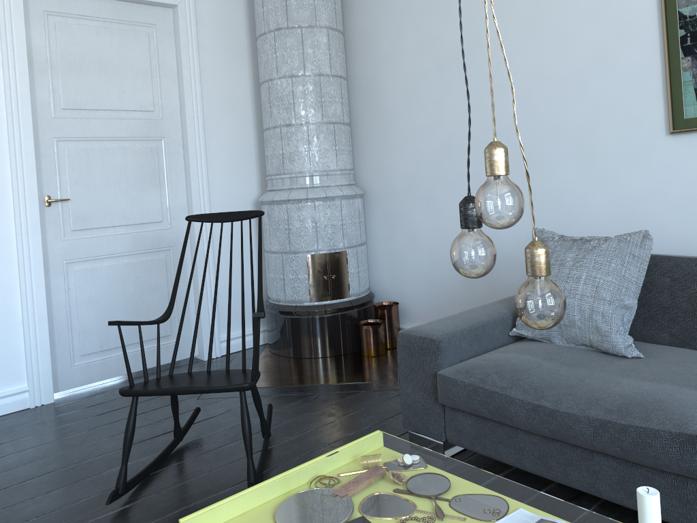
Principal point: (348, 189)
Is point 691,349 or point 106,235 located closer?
point 691,349

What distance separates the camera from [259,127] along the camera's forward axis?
434cm

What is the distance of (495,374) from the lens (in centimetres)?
217

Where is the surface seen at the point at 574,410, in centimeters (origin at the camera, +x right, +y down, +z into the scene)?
(71, 69, 188)

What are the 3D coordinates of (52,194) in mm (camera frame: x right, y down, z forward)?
(-1713, 25, 3464)

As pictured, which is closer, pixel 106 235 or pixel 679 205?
pixel 679 205

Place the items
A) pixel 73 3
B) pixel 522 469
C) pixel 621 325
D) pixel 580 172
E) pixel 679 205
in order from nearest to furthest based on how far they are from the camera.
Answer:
pixel 522 469
pixel 621 325
pixel 679 205
pixel 580 172
pixel 73 3

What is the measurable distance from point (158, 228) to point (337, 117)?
1.37 meters

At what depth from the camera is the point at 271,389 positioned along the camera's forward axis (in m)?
3.30

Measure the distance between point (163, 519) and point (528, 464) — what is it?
4.13 feet

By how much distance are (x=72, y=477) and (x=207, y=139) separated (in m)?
2.24

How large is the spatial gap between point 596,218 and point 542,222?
0.30 metres

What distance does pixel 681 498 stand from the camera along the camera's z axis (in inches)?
65.1

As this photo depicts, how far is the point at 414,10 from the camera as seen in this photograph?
3.81 metres

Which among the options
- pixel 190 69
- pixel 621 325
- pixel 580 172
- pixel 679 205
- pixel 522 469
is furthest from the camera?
pixel 190 69

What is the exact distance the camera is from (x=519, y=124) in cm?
329

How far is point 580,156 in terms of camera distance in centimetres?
303

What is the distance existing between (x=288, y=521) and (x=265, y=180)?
7.45m

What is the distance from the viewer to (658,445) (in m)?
1.66

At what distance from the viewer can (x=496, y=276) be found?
11.4 feet

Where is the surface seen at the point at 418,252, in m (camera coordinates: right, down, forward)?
(0.46, 0.41, 3.91)

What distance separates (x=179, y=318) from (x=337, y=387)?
1278mm

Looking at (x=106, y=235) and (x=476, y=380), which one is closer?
(x=476, y=380)
